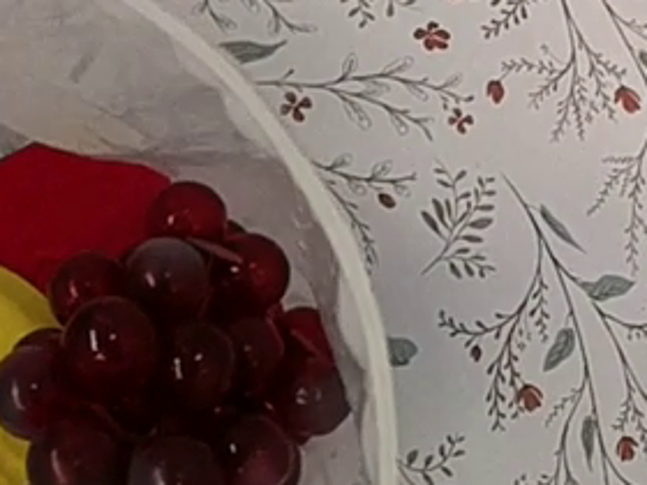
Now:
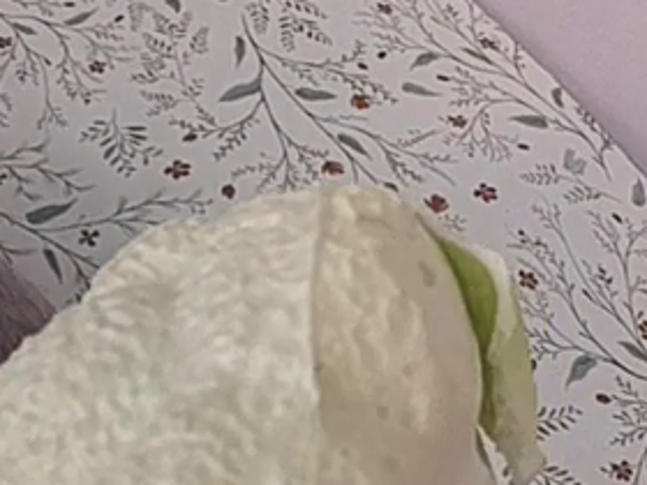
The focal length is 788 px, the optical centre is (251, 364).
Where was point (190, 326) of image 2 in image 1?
moved
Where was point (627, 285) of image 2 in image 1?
out of view
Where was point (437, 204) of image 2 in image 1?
out of view
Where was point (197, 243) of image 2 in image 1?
moved
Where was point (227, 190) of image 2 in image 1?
[494, 88]
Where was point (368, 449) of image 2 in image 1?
moved
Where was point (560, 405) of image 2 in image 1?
out of view
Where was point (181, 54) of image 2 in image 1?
out of view
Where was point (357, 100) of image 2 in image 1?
out of view
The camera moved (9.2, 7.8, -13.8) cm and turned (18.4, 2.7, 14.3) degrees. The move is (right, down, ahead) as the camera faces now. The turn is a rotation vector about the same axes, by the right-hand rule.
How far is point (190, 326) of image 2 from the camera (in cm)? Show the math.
Match in image 1: it moved, so can't triangulate
Depth by eye ≈ 7.1 cm
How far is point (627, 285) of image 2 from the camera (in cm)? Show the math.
Match in image 1: out of view, so can't triangulate
Depth by eye ≈ 49.3 cm
